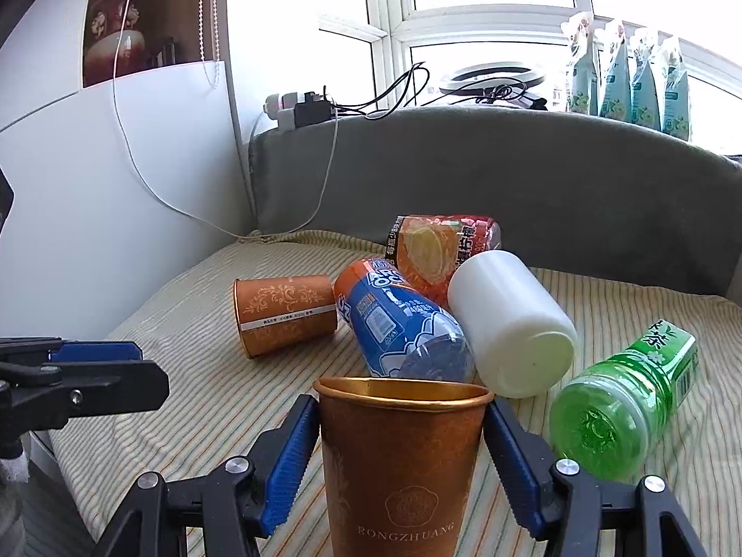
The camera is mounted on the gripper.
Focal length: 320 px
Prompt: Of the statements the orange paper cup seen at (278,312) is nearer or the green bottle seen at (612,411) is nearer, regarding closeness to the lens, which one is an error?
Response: The orange paper cup is nearer

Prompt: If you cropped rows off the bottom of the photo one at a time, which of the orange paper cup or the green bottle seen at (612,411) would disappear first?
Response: The green bottle

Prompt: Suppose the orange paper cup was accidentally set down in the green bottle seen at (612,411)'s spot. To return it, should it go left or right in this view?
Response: Left

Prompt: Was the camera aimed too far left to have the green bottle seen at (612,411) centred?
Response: Yes

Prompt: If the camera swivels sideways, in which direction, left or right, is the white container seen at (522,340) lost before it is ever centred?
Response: Left

